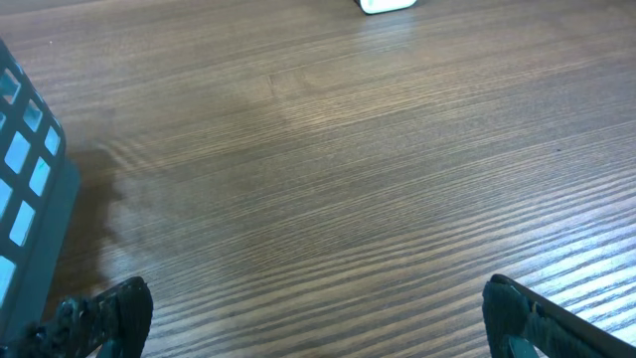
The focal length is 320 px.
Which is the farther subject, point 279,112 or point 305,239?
point 279,112

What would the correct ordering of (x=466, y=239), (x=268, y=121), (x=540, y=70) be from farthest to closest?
(x=540, y=70) > (x=268, y=121) > (x=466, y=239)

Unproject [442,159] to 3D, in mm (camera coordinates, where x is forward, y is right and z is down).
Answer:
(279, 106, -17)

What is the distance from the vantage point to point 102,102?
340 millimetres

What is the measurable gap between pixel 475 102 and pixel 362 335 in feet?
0.824

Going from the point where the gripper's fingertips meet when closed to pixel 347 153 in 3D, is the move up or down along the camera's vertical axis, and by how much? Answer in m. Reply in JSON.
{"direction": "up", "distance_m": 0.057}

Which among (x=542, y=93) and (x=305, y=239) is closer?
(x=305, y=239)

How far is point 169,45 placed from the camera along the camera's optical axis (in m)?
0.406

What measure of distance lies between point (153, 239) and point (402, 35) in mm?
361

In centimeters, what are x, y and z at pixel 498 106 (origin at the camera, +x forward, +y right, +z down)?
(31.9, 17.8, -7.2)

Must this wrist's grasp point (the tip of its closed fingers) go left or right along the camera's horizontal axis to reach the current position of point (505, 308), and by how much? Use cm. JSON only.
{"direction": "right", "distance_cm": 4.9}

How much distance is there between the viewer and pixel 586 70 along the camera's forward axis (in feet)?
1.160

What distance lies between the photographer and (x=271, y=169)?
0.277 meters

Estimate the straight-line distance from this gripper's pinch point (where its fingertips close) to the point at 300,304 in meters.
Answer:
0.123

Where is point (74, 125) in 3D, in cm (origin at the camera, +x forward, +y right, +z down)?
(31.9, -24.6, -5.4)

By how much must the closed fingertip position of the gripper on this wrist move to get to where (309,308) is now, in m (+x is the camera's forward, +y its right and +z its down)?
(0.111, -0.006, 0.049)

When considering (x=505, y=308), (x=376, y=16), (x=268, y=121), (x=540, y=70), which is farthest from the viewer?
(x=376, y=16)

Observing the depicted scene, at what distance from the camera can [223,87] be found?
34.9 cm

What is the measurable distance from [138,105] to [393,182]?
0.271m

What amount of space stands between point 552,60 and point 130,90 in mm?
475

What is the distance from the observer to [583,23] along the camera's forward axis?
0.414 meters

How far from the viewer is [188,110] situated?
32.7 centimetres

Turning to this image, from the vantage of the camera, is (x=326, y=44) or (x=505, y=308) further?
(x=326, y=44)

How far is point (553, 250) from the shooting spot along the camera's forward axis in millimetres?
226

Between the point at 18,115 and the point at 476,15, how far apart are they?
1.627 ft

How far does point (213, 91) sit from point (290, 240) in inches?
7.83

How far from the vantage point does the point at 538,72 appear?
0.353 meters
